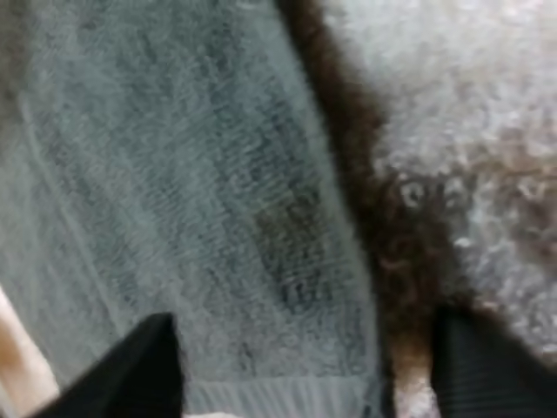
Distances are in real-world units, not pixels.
The direct distance between the point at column 422, row 106 and the point at column 308, row 82 works out to 2.2 centimetres.
Relative to the camera, the point at column 422, row 106 sits at a depth of 9.5 centimetres.
Measured point to point, the point at column 381, row 152 and the point at column 299, row 160 are 1.7 centimetres apart.
Along the camera's viewing axis, the point at column 453, row 30 is 8.6 centimetres out.
The distance from the camera to the point at column 281, row 101 is 10.9 centimetres.
The distance from the camera to the point at column 252, row 290 is 14.0 centimetres.
The point at column 381, row 152 appears at a camera distance of 10.5 centimetres.
The range from the camera to the point at column 299, row 160 is 11.2 centimetres.
